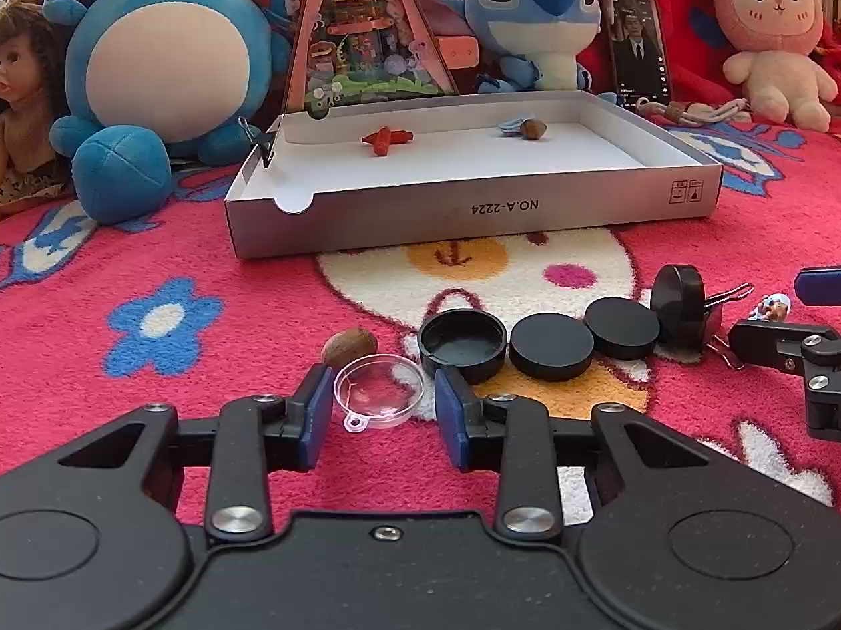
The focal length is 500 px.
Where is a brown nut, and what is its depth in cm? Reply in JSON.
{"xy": [354, 342], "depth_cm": 18.3}
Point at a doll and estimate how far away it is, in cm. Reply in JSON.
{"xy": [14, 74], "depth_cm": 35.4}
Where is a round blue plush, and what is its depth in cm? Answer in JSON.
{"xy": [121, 171], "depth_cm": 31.1}
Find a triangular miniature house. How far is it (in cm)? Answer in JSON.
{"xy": [365, 42], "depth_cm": 44.5}
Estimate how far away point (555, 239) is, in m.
0.26
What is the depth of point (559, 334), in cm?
18.4
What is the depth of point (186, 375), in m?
0.19
